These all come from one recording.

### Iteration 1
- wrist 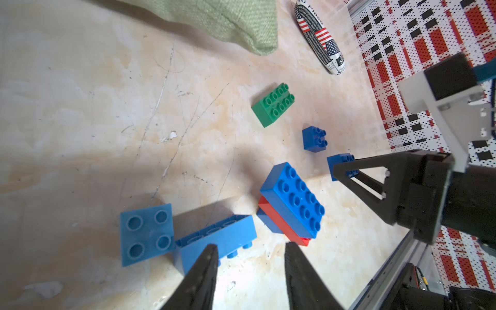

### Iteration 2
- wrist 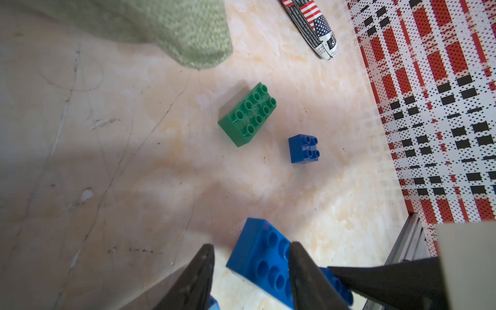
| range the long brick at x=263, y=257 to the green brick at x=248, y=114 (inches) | 5 |
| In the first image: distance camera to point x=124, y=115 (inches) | 6 |
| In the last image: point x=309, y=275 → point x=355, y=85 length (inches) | 18 |
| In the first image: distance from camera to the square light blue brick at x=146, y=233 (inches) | 5 |
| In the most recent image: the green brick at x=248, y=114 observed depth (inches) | 7 |
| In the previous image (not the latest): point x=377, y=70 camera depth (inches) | 24 |
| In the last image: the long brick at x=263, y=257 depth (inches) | 4 |
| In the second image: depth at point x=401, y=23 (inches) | 19 |
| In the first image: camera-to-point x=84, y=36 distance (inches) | 5 |
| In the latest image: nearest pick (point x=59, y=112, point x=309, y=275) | point x=309, y=275 |
